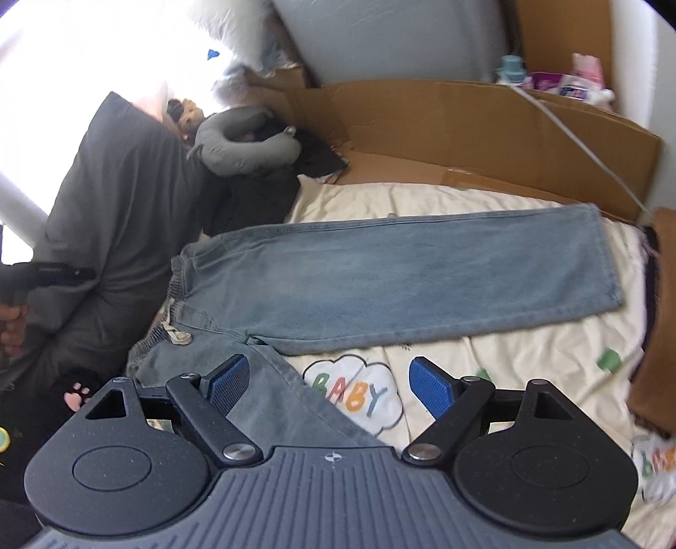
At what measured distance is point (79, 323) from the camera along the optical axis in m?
0.585

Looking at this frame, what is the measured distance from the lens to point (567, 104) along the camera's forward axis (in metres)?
0.342

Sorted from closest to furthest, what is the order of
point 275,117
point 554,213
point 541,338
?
point 541,338 → point 554,213 → point 275,117

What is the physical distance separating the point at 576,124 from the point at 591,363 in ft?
1.252

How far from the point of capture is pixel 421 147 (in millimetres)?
666

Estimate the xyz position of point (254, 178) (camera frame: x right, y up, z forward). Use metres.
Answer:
(-0.195, 0.253, 0.685)

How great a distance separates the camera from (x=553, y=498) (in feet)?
0.116

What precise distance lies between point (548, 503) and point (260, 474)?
0.053 m

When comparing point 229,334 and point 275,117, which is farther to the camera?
point 275,117

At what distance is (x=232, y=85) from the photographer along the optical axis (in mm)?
660

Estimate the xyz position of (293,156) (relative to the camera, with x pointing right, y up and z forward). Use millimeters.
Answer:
(-110, 326, 732)

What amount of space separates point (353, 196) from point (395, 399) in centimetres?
44.4

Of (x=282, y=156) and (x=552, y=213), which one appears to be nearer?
(x=552, y=213)

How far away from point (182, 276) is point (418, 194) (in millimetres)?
581

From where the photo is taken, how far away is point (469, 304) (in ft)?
1.511

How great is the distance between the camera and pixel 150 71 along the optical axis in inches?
22.84

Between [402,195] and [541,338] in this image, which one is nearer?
[541,338]

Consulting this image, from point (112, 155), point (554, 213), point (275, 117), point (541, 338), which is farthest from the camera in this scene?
point (275, 117)

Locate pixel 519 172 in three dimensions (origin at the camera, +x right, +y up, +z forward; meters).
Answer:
(0.373, 0.235, 0.534)

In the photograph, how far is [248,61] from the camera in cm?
59.5

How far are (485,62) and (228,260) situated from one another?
708 millimetres

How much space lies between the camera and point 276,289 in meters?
0.610

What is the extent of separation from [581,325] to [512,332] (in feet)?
0.396
